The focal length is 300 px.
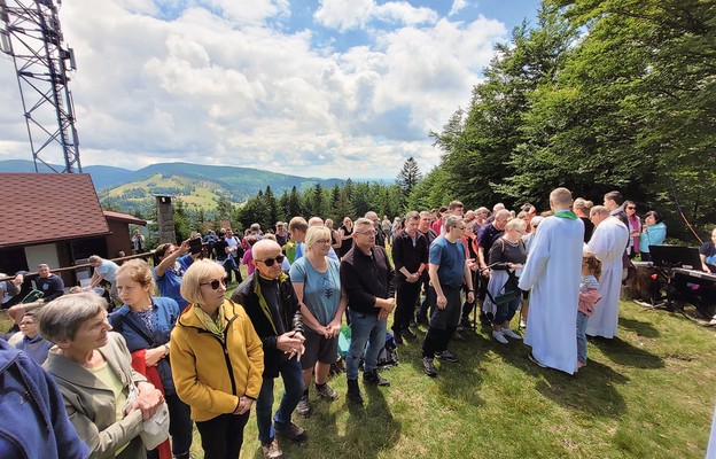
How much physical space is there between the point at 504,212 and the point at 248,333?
15.9 feet

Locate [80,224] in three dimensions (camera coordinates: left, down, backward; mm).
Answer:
(15044, -280, -16062)

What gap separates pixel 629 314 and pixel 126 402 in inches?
334

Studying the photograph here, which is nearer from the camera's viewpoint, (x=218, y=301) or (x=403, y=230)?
(x=218, y=301)

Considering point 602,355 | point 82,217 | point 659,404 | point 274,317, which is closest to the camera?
point 274,317

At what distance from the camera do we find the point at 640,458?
9.53ft

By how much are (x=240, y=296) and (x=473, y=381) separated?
11.2ft

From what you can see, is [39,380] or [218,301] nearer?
[39,380]

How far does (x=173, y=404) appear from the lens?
8.98ft

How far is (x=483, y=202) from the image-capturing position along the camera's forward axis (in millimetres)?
21688

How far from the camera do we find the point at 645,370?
432 cm

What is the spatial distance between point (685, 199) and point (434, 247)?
12.6 meters

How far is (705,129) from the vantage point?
7832 millimetres

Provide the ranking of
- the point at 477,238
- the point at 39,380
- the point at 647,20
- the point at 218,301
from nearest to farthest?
the point at 39,380
the point at 218,301
the point at 477,238
the point at 647,20

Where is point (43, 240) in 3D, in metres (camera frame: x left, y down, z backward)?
(15.32, 0.53, -14.39)

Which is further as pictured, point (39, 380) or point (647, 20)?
point (647, 20)

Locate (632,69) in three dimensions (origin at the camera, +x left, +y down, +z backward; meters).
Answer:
(-8.48, -4.94, -9.13)

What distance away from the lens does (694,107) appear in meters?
7.88

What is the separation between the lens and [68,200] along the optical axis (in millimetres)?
16516

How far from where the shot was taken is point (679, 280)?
252 inches

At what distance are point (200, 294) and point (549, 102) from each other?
552 inches

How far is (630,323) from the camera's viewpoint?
232 inches

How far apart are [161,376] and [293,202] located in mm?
72689
